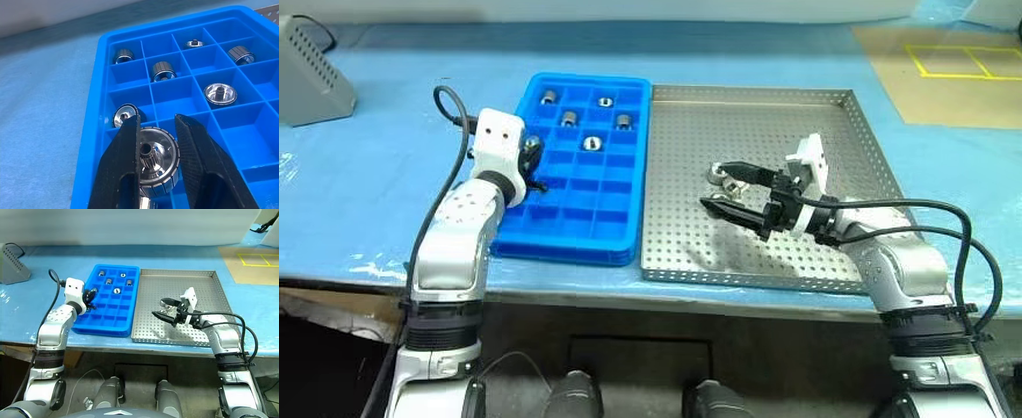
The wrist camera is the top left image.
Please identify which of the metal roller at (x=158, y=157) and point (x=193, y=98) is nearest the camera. the metal roller at (x=158, y=157)
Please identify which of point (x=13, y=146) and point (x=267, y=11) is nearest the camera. point (x=13, y=146)
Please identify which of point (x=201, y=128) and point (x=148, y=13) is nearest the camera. point (x=201, y=128)
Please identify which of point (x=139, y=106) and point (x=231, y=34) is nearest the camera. point (x=139, y=106)
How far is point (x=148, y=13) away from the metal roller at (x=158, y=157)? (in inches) 17.5 inches
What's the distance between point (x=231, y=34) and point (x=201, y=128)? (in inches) 9.5 inches
